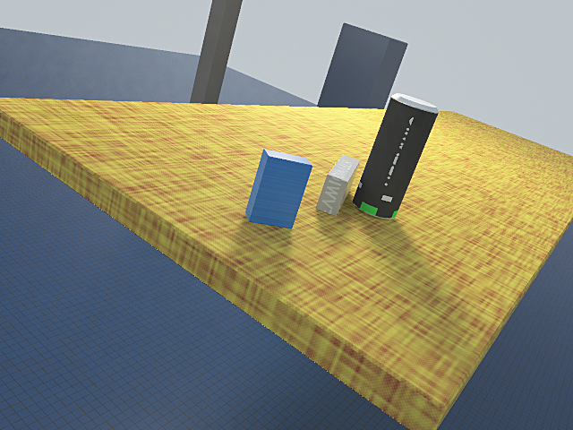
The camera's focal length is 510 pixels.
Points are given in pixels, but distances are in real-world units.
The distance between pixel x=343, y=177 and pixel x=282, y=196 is 0.10 m.
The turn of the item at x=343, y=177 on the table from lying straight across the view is 75 degrees.
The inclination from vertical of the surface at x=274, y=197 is 0 degrees.
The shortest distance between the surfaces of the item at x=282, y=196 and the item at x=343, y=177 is 0.06 m.
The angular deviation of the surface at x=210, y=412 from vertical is 90 degrees.
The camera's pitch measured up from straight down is 68 degrees.
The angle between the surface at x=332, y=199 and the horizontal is 90 degrees.
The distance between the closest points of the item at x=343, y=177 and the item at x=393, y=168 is 0.01 m.
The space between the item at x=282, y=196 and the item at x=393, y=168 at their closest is 0.11 m.
